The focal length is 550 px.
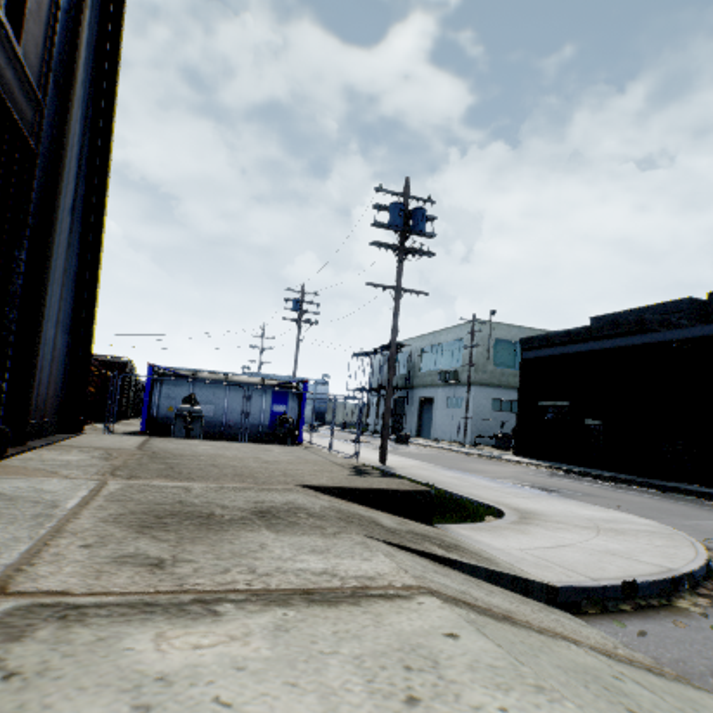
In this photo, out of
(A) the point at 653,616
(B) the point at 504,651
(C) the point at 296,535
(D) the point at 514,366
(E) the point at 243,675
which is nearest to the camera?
(E) the point at 243,675

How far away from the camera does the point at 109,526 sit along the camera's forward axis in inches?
169

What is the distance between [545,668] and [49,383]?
37.8ft

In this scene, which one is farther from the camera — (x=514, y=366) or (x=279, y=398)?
(x=514, y=366)

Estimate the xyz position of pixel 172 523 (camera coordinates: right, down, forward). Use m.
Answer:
(-1.50, 1.39, 4.59)

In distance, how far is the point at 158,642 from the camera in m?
2.30

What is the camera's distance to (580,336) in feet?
92.3

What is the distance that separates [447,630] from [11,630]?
1.91 meters

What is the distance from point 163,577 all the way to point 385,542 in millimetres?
2216

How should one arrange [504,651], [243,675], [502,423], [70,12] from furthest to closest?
[502,423], [70,12], [504,651], [243,675]

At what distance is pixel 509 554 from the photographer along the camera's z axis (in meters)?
6.58

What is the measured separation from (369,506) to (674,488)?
615 inches

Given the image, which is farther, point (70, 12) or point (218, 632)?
point (70, 12)

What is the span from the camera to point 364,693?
1987mm

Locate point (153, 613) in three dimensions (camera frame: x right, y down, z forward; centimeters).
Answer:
(-95, 122, 262)

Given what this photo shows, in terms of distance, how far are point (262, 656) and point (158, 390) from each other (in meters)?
23.1

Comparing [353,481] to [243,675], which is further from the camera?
[353,481]

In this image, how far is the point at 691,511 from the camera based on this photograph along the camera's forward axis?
14.0m

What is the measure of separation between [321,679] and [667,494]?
19.9 meters

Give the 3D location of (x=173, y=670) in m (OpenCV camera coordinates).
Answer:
(-0.68, 1.18, 2.07)

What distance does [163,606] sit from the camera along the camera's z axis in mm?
2714

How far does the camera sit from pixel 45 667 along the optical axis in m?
2.03

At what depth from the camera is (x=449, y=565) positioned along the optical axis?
5.03m
